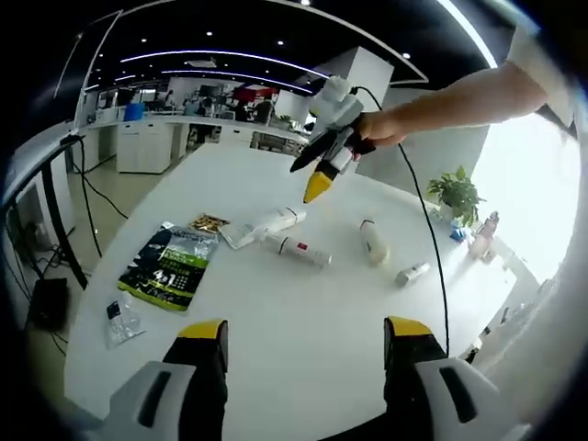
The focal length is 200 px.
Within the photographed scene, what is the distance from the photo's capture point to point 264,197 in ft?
1.625

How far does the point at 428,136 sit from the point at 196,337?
3.306 meters

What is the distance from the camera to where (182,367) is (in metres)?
0.053

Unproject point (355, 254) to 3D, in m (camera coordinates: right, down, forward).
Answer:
(0.109, 0.045, 0.393)

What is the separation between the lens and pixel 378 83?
212.4 cm

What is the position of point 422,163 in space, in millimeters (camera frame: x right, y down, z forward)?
(1801, -1049, 2397)

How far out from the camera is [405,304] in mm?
298

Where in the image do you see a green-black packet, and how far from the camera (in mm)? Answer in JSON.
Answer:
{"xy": [172, 265], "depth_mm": 223}

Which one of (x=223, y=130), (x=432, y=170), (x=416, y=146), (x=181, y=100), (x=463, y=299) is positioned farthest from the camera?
(x=181, y=100)

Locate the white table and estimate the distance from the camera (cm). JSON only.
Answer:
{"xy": [302, 312], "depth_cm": 23.6}

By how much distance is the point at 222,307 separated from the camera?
0.206 meters

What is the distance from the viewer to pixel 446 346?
0.688ft

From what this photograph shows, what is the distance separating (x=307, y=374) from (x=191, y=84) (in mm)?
6071

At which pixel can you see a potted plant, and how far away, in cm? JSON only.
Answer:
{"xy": [457, 193], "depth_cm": 80.9}

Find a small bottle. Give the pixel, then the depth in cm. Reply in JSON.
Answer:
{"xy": [412, 273], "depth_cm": 33.9}

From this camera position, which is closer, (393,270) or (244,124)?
(393,270)

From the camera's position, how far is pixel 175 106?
11.625 ft

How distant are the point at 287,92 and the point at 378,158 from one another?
3.488 meters

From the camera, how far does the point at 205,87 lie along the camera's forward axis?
3609mm

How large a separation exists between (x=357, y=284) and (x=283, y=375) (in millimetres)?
201

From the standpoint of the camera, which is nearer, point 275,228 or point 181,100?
point 275,228

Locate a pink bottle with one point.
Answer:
[484, 234]

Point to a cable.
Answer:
(436, 252)
